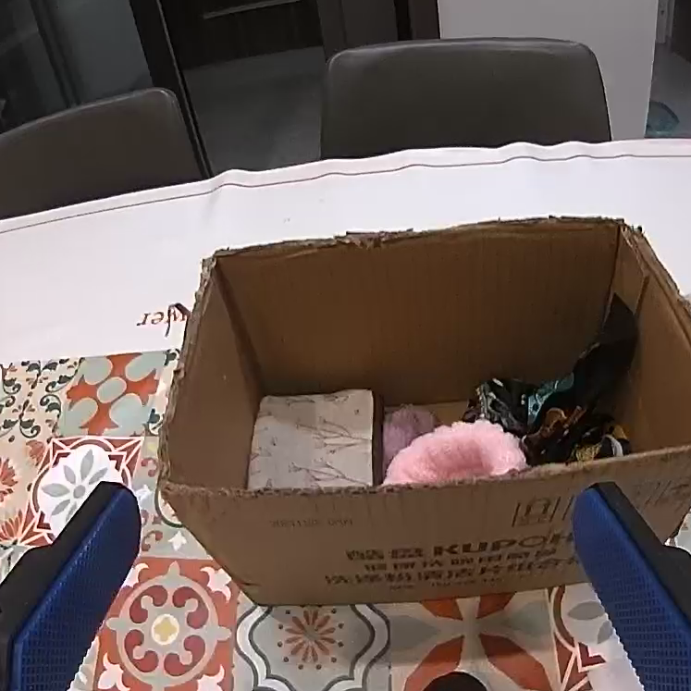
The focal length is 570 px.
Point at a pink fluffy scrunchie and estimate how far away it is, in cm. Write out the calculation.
Pixel: (467, 447)
Edge pixels: (393, 459), (519, 443)
Size in pixels = √((519 - 393)² + (459 - 443)²) = 127 px
Actual size ≈ 6.9 cm
Distance = focal length · actual size / size in pixels = 570 · 6.9 / 127 = 31.0 cm
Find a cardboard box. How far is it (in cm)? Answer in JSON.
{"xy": [411, 317], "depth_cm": 33.6}
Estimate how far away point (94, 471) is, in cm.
40.1
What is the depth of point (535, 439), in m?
0.312
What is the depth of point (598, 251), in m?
0.300
